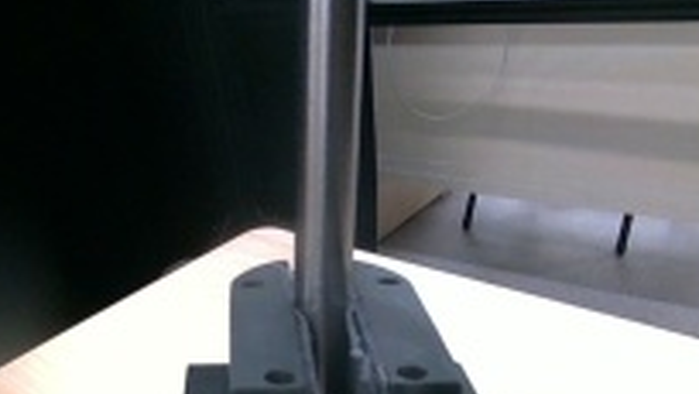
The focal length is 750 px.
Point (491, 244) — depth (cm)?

201.8 centimetres

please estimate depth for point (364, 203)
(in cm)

147.8 centimetres

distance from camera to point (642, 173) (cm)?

150.3 centimetres

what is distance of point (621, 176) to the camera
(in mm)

1532 millimetres

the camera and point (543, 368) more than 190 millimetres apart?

Yes

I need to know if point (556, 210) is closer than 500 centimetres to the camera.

Yes

